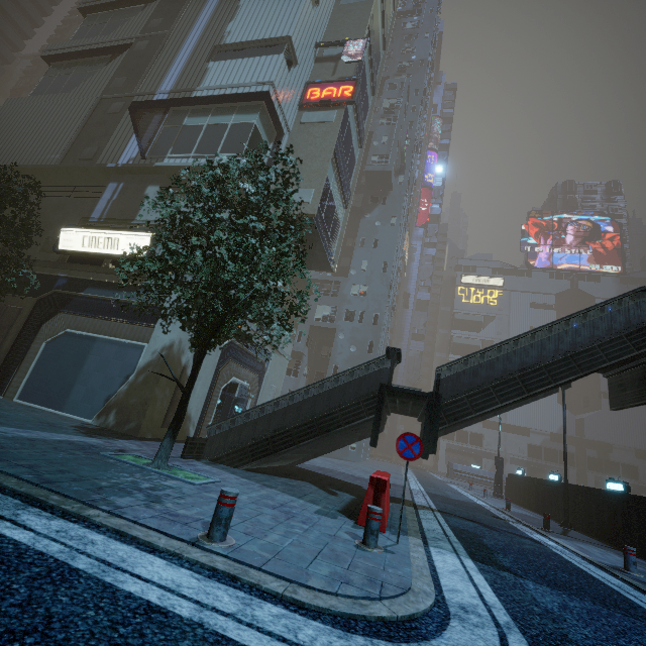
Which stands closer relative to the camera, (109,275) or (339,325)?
(109,275)

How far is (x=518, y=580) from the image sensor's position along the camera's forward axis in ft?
17.3

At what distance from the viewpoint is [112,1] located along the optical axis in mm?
25422

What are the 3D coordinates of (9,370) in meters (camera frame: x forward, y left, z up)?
(13.67, 13.27, -2.03)

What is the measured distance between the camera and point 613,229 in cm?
7519

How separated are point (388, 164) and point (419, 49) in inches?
992

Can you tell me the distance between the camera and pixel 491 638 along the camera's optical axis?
3193 mm

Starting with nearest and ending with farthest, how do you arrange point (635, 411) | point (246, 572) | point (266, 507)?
1. point (246, 572)
2. point (266, 507)
3. point (635, 411)

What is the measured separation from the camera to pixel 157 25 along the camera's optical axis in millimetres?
22109

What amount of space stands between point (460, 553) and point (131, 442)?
9132mm

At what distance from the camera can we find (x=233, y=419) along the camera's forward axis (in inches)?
395

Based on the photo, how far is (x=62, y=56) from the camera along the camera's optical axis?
949 inches

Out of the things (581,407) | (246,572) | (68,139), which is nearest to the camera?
(246,572)

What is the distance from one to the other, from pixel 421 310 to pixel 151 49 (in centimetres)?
6373

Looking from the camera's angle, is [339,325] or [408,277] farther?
[408,277]

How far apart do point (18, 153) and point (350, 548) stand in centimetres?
2794

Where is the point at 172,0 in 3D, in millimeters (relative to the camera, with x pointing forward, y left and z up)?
(23094, 10789, 23058)

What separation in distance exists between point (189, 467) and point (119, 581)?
223 inches

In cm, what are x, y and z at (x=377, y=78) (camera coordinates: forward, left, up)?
(2842, -475, 2154)

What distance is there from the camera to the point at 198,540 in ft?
12.3

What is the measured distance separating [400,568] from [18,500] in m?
4.89

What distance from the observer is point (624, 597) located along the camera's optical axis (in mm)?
5793

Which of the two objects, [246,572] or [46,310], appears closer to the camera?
[246,572]
